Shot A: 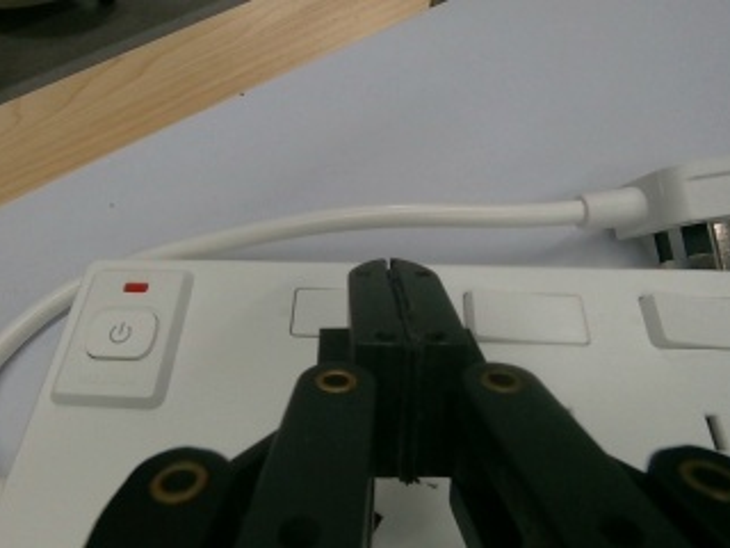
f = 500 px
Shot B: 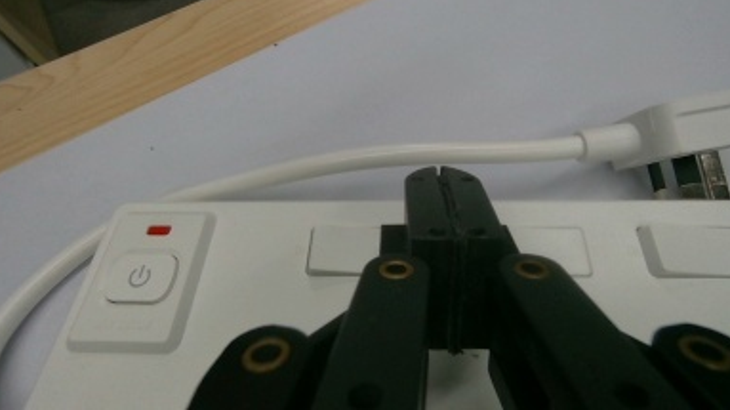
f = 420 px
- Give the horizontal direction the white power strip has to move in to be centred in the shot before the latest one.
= left
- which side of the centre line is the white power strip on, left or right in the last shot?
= left
